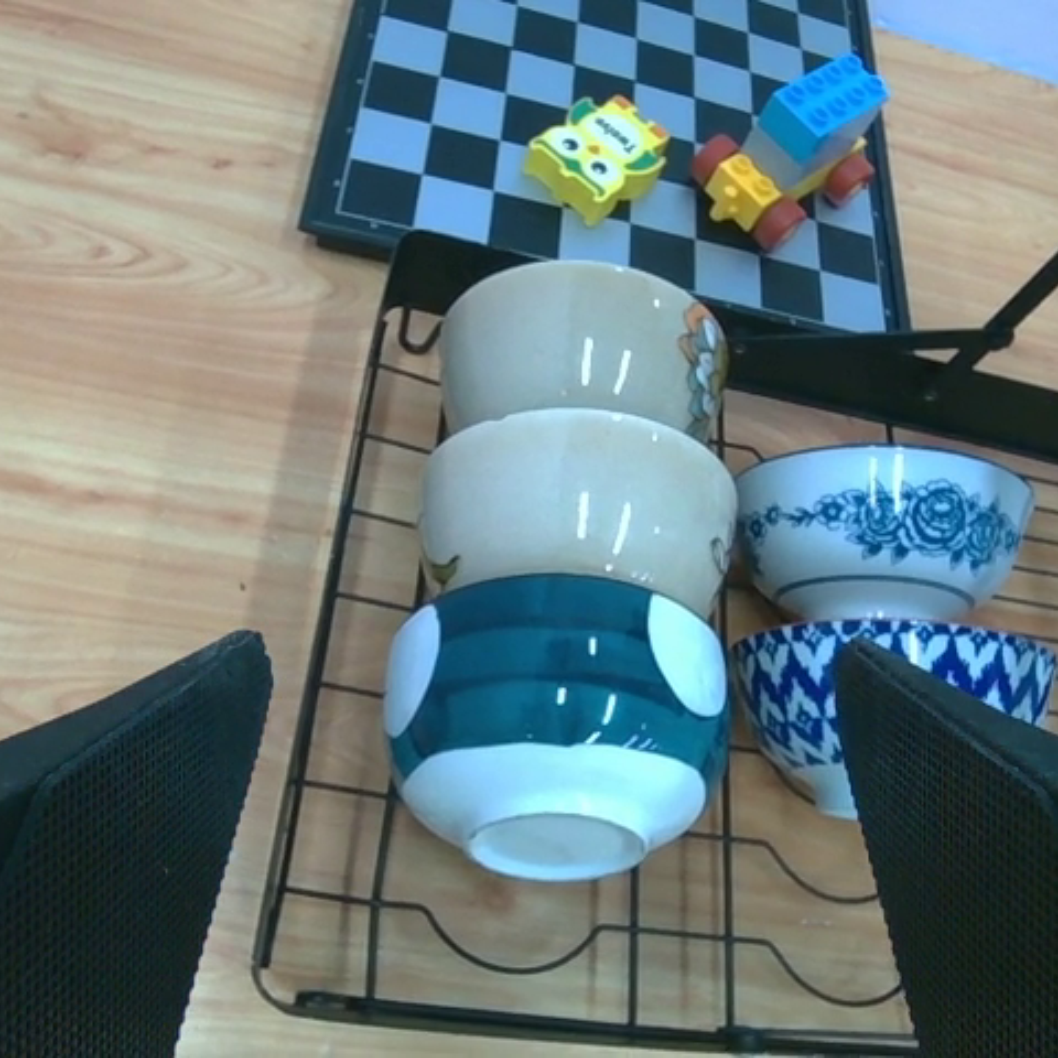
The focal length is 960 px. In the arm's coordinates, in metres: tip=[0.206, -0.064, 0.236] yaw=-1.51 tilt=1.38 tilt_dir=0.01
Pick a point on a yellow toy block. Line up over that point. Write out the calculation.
Yellow toy block: pixel (594, 155)
Where the gripper would land: (388, 879)
Error right in the image ≈ 0.062 m
Error up in the image ≈ 0.339 m
Image right, in the arm's axes = (cos(yaw), sin(yaw)) = (cos(-1.51), sin(-1.51)) = (0.061, -0.998)
Image up, in the arm's axes = (-sin(yaw), cos(yaw)) = (0.998, 0.061)
Move = error right × image right + error up × image up = 0.062 × (0.061, -0.998) + 0.339 × (0.998, 0.061) = (0.342, -0.041) m
Target = tip + move = (0.206, -0.064) + (0.342, -0.041) = (0.548, -0.105) m
Length of the move = √(0.342² + (-0.041)²) = 0.344 m
Lined up before moving (within 0.02 m)? 0.344 ≥ 0.02, so no
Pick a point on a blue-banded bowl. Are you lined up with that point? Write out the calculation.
Blue-banded bowl: pixel (556, 682)
Where the gripper would land: (388, 879)
Error right in the image ≈ 0.030 m
Error up in the image ≈ 0.036 m
Image right, in the arm's axes = (cos(yaw), sin(yaw)) = (cos(-1.51), sin(-1.51)) = (0.061, -0.998)
Image up, in the arm's axes = (-sin(yaw), cos(yaw)) = (0.998, 0.061)
Move = error right × image right + error up × image up = 0.030 × (0.061, -0.998) + 0.036 × (0.998, 0.061) = (0.038, -0.028) m
Target = tip + move = (0.206, -0.064) + (0.038, -0.028) = (0.244, -0.092) m
Length of the move = √(0.038² + (-0.028)²) = 0.047 m
Lined up (within 0.02 m)? 0.047 ≥ 0.02, so no
